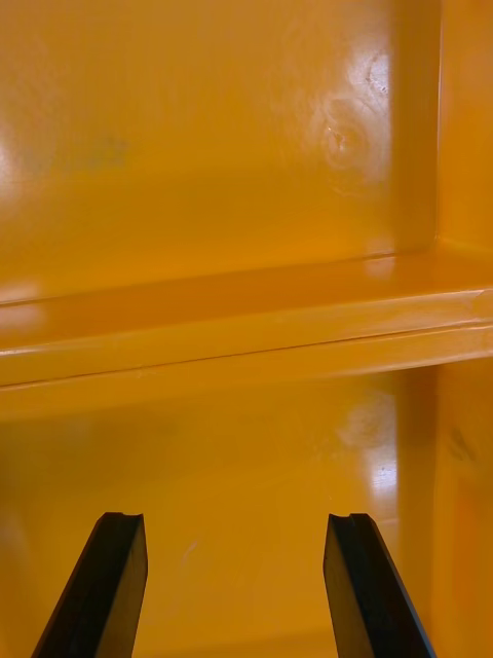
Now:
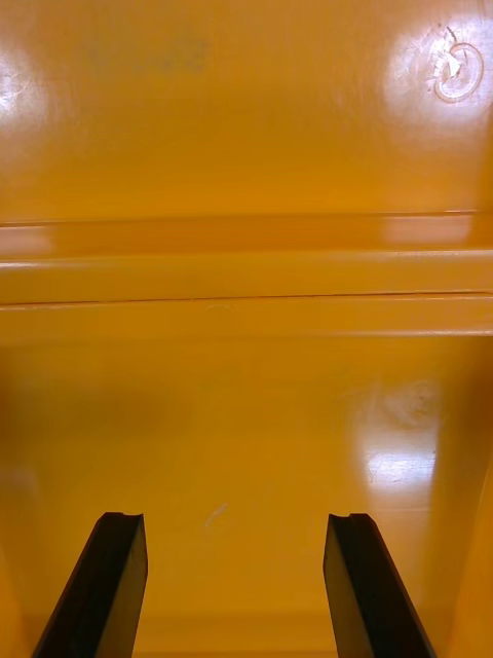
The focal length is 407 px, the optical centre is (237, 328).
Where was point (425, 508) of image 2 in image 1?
[396, 518]
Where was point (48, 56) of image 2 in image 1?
out of view
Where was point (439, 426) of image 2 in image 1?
[395, 441]
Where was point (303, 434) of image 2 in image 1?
[272, 463]
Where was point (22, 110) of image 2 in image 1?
out of view
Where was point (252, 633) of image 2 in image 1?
out of view
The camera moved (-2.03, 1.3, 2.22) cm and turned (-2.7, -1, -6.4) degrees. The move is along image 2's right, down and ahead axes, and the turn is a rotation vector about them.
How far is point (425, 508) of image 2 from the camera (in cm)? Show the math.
Same point in image 1: (396, 518)
Lens distortion: small
With the camera's turn undone = (396, 518) rotated by (2.7, 1, 6.4) degrees = (380, 513)
Shift in x = 380 - 425 = -45 px
Pixels from centre = 380 - 237 = 143 px
Depth = (focal length × move right - pixels from centre × move ahead) / shift = (407 × (-2.03) - 143 × 2.22) / (-45) = (-826.21 - 317.46) / (-45) = -1143.67 / (-45) = 25.4 cm
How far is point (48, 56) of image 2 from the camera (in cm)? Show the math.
Same point in image 1: out of view, so can't triangulate
Depth by eye ≈ 16.4 cm
